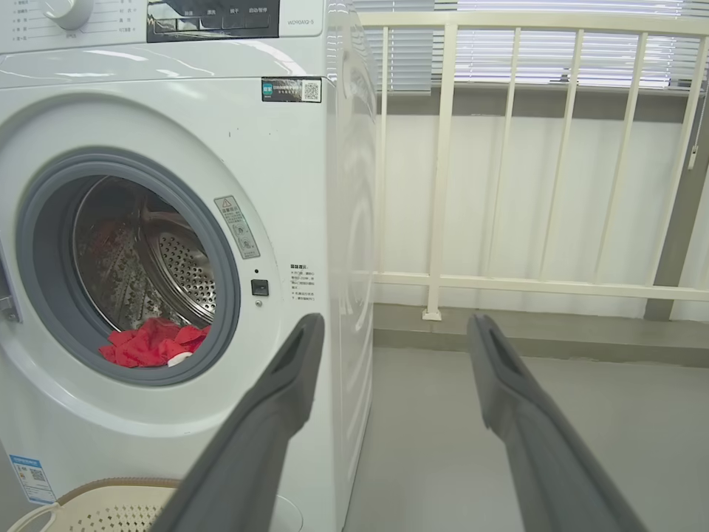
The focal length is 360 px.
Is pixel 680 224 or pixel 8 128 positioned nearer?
pixel 8 128

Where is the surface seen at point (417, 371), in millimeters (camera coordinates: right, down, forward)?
(166, 285, 980)

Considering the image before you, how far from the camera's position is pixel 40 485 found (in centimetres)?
61.5

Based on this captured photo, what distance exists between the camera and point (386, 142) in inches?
42.71

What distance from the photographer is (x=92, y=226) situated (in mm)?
615

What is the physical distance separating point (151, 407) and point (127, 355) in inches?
3.31

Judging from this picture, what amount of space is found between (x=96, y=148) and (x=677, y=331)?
1490mm

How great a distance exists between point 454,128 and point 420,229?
31.4cm

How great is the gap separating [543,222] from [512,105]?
1.175 feet

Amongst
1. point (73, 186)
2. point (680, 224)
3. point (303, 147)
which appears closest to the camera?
point (303, 147)

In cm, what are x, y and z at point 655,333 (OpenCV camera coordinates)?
(92.5, 21.0, 104.5)

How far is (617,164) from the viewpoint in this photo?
1.00 metres

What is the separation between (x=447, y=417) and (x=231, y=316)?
1.891 feet

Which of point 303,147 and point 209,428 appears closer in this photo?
point 303,147

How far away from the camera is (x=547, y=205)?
105.8 cm

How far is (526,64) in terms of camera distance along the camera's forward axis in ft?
3.12

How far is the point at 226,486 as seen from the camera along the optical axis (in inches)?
2.20

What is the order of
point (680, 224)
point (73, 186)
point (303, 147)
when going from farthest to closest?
1. point (680, 224)
2. point (73, 186)
3. point (303, 147)

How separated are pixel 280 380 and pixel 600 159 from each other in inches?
48.27

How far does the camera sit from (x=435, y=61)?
98.8 centimetres

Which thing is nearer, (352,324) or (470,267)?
(352,324)

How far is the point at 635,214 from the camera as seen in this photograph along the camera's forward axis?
102.8 cm

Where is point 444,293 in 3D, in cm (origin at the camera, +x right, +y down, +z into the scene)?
(29.7, 9.2, 121.7)
